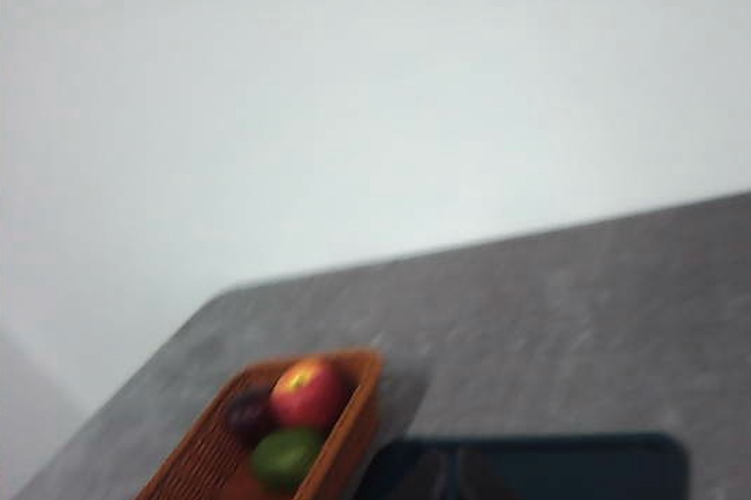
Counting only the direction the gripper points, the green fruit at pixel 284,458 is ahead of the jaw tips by 0.351 m.
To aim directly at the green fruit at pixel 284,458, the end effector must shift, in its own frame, down.
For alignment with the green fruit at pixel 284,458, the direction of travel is left.
